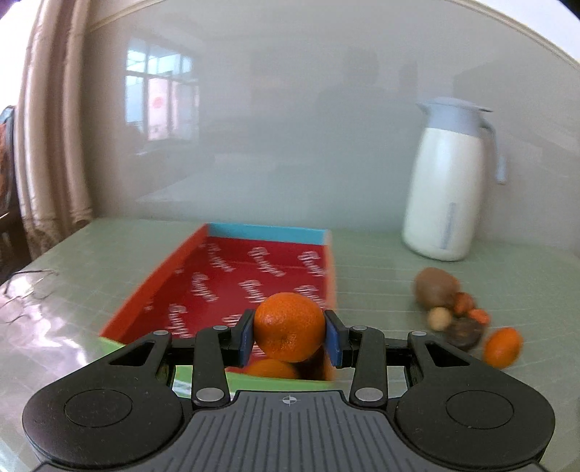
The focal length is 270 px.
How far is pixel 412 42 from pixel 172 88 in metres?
0.489

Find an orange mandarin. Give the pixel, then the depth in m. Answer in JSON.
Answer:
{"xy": [289, 327], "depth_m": 0.120}

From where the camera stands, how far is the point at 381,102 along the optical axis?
0.424 metres

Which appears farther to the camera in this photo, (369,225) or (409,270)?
(369,225)

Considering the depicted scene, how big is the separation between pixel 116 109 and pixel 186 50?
0.711 ft

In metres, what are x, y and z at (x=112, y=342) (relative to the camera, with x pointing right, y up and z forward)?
(-0.121, -0.063, 0.149)

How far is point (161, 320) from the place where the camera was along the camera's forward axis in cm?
24.5

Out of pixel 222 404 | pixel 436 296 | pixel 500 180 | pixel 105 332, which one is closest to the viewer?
pixel 222 404

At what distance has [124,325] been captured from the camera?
18.4cm

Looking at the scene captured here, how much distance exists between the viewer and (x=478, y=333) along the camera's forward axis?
21.0 cm

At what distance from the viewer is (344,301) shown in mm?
308

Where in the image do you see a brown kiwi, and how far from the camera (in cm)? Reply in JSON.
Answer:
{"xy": [435, 292], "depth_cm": 26.7}

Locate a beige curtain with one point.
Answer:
(51, 145)

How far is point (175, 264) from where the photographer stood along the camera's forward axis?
10.97 inches

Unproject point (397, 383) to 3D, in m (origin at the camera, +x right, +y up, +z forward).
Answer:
(0.091, -0.112, 0.198)

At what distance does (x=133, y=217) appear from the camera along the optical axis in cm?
57.9

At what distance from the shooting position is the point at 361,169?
48.1 centimetres

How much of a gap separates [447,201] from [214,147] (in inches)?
17.04

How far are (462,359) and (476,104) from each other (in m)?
0.554

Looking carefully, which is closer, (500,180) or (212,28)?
(500,180)
